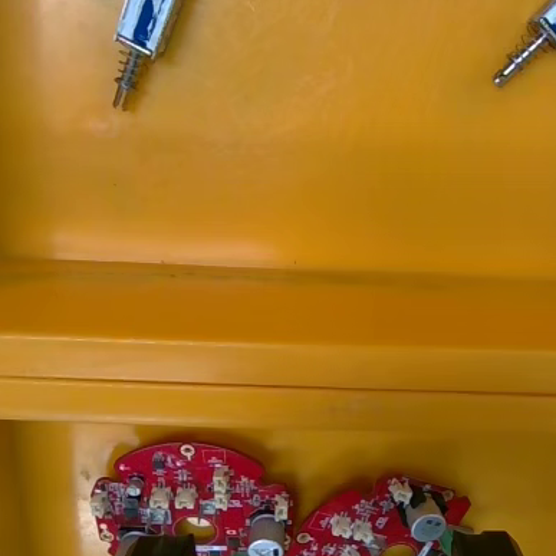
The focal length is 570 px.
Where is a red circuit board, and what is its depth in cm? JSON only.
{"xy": [165, 486], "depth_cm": 25.0}
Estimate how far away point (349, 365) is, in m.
0.18
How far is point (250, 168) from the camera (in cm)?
22.3
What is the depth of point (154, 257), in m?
0.23
